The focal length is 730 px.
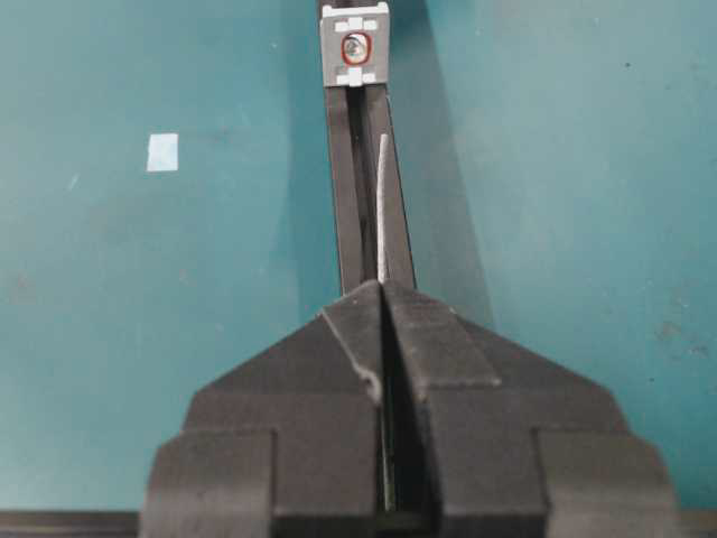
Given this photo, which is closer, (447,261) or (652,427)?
(652,427)

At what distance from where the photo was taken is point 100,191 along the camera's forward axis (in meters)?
0.25

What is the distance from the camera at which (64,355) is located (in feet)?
0.72

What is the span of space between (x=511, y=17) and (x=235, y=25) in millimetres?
114

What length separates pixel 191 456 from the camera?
0.07 metres

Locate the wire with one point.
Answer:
[381,213]

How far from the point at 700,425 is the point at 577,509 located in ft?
0.53

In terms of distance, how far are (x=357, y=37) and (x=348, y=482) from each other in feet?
0.56

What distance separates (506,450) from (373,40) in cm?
16.5

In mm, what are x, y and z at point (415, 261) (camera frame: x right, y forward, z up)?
(20, 238, 6)

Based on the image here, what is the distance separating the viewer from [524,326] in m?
0.23

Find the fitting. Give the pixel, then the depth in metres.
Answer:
[355,46], 0.216 metres

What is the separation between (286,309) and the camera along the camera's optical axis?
227 millimetres

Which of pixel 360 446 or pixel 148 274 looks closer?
pixel 360 446

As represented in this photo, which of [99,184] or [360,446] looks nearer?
[360,446]

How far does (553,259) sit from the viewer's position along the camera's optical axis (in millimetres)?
238

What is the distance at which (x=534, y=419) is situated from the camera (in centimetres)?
7.9

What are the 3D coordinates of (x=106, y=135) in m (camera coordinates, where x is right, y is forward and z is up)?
(-0.090, 0.265, 0.053)

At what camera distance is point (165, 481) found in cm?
7.0
